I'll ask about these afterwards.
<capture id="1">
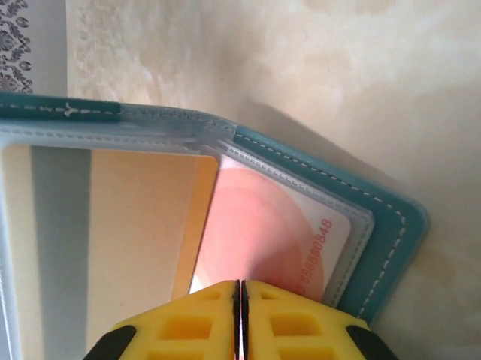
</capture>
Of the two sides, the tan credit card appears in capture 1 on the left.
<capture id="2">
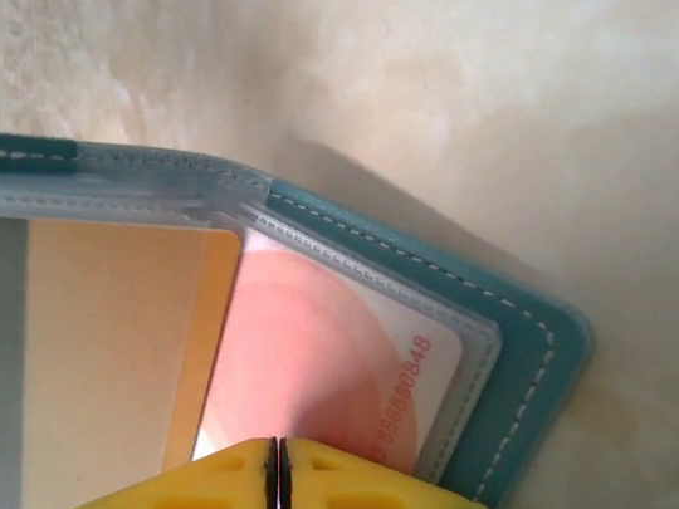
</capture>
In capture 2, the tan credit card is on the left.
